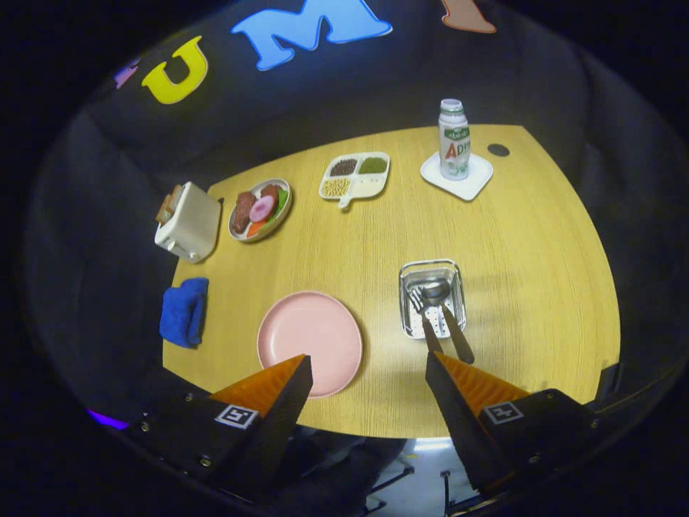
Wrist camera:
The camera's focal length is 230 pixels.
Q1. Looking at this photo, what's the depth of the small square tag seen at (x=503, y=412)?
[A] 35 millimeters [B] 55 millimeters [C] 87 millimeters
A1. [B]

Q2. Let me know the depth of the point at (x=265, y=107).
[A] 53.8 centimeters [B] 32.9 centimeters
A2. [A]

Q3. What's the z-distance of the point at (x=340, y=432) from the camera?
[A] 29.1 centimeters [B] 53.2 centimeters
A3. [A]

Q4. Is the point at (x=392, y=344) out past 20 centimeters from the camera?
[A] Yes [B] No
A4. [A]

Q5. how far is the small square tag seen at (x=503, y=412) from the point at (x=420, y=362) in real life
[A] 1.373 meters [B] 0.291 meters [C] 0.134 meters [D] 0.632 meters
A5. [B]

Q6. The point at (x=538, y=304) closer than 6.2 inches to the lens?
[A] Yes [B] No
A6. [B]

